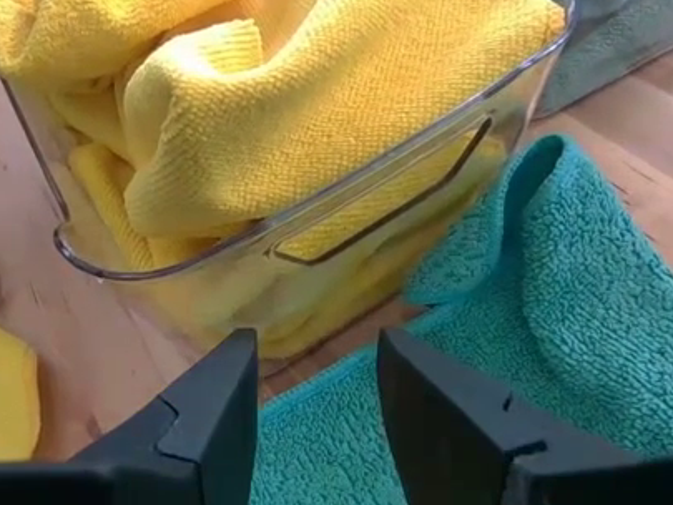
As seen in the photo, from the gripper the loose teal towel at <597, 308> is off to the right.
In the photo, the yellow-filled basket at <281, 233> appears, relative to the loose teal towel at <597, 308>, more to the left.
